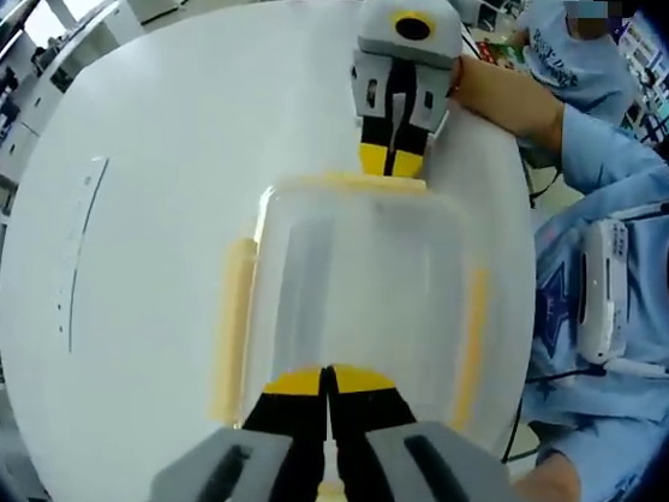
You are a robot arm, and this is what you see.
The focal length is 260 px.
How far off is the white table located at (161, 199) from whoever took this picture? About 22.2 centimetres.
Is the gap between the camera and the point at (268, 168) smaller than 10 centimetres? No.
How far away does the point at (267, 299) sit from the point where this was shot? About 20.0 centimetres.
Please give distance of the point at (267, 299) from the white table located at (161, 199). About 16.2 centimetres.
